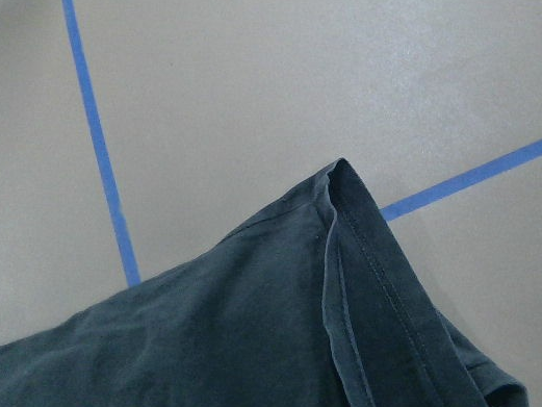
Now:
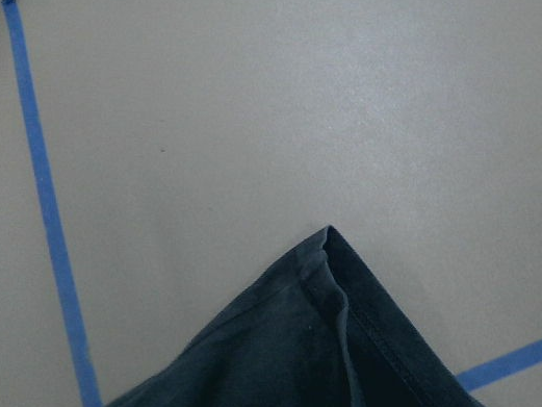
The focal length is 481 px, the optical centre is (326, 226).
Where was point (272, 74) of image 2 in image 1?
[255, 5]
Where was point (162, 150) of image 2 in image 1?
[173, 70]
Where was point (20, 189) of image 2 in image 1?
[71, 107]
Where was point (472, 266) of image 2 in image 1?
[407, 136]
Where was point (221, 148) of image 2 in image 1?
[216, 65]
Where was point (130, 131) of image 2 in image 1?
[149, 59]
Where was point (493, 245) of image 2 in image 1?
[424, 119]
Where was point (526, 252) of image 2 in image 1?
[451, 122]
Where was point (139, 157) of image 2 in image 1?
[156, 77]
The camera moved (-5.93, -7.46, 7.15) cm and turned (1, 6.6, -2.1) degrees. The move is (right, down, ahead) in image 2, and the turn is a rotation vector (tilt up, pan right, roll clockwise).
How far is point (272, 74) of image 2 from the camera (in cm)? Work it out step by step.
Match in image 1: (255, 5)
Lens distortion: small
With the camera's turn undone = (255, 5) rotated by (-1, -6.6, 2.1) degrees = (206, 7)
Parallax in y = 7 − 74 = -67 px
Pixels from centre = 7 − 226 = -219 px
Depth = (focal length × move down − pixels from centre × move ahead) / parallax = (481 × (-7.46) − (-219) × 7.15) / (-67) = (-3588.26 − (-1565.85)) / (-67) = -2022.41 / (-67) = 30.2 cm
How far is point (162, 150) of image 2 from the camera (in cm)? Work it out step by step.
Match in image 1: (173, 70)
Lens distortion: small
With the camera's turn undone = (173, 70) rotated by (-1, -6.6, 2.1) degrees = (117, 66)
Parallax in y = 66 − 150 = -84 px
Pixels from centre = 66 − 226 = -160 px
Depth = (focal length × move down − pixels from centre × move ahead) / parallax = (481 × (-7.46) − (-160) × 7.15) / (-84) = (-3588.26 − (-1144)) / (-84) = -2444.26 / (-84) = 29.1 cm
